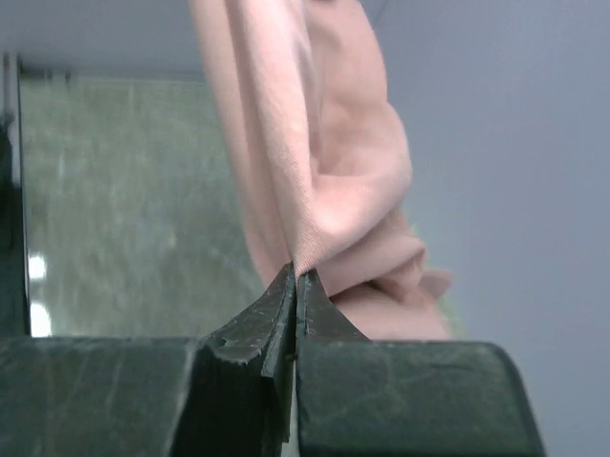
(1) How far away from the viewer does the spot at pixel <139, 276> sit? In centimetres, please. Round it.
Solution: 57
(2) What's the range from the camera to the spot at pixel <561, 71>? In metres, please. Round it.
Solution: 0.53
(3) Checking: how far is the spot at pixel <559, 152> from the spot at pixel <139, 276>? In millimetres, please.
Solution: 655
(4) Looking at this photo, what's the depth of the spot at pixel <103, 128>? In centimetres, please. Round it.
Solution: 67
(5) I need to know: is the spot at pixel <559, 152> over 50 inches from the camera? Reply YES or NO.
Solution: NO.
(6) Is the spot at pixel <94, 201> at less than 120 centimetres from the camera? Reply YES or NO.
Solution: YES.
